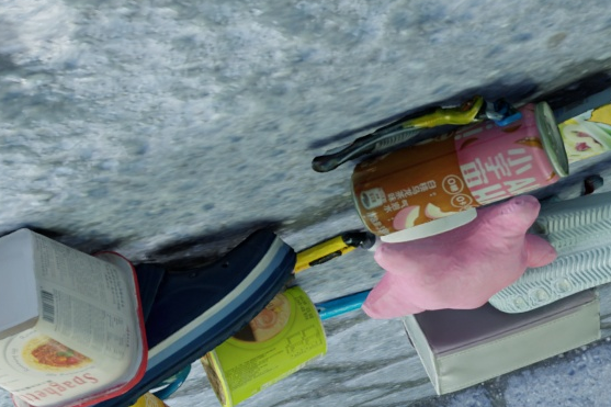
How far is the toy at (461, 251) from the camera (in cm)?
96.8
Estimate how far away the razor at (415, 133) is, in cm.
68.1
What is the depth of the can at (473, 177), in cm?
71.8
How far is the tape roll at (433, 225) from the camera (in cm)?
87.4
